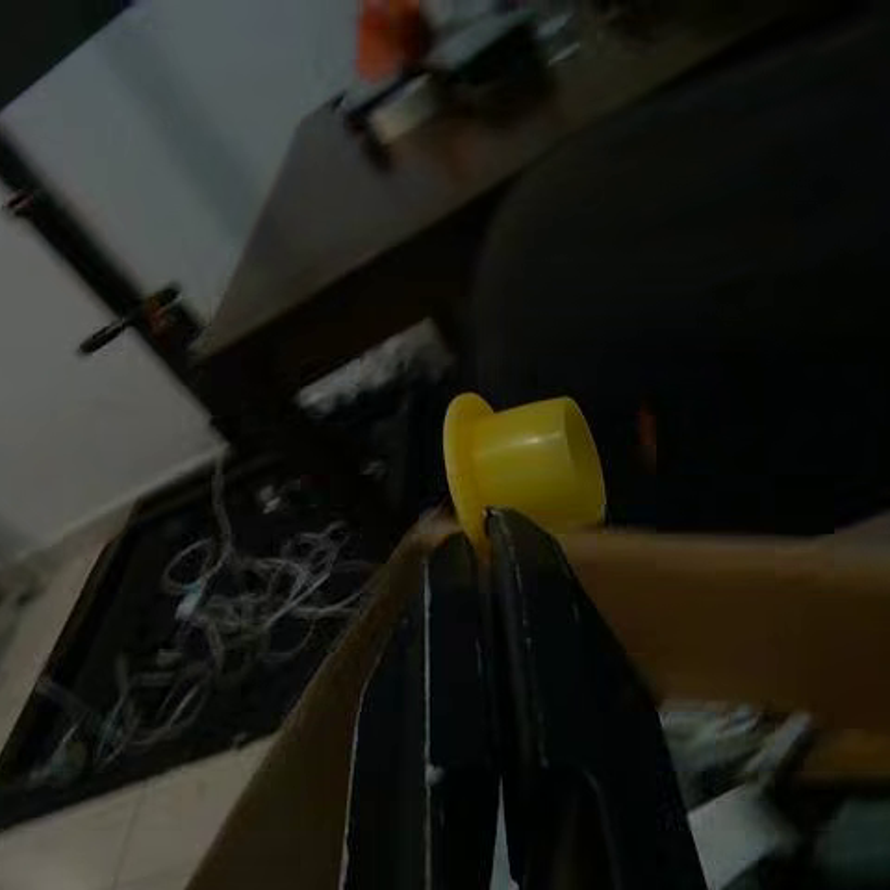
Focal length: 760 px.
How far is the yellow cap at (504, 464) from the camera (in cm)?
12.7
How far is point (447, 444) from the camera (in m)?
0.125
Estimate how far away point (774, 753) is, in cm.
36.0
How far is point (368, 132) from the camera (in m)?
0.978
